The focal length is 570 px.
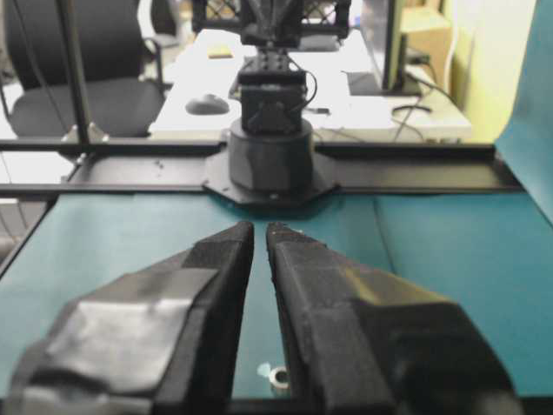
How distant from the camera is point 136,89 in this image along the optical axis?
5.661 feet

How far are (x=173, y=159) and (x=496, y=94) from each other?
1.269 metres

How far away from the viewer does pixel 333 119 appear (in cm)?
101.1

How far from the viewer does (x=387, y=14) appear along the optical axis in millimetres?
1026

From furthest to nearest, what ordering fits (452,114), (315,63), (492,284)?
(315,63), (452,114), (492,284)

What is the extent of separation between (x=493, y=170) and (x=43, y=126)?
3.932 ft

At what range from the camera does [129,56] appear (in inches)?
69.50

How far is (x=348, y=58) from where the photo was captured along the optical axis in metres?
1.376

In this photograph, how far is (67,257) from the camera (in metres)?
0.573

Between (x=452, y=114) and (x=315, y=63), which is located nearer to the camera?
(x=452, y=114)

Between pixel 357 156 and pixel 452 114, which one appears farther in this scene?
pixel 452 114

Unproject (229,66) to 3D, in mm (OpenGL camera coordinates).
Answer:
(-109, 329, -1325)

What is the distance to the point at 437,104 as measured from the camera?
1097mm

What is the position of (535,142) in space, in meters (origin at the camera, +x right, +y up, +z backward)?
(0.301, 0.076, -0.660)

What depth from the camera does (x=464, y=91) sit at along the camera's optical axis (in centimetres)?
191.8

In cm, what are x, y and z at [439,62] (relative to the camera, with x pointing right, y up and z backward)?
(55.9, 49.8, -194.9)

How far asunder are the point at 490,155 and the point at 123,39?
1297 millimetres

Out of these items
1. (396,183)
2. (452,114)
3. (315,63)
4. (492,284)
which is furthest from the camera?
(315,63)

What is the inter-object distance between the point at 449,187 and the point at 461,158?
9.4 centimetres

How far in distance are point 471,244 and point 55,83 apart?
1.510 metres

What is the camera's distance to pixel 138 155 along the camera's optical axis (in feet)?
2.625

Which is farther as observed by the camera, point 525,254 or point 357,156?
point 357,156

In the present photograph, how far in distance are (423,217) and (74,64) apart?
485 millimetres
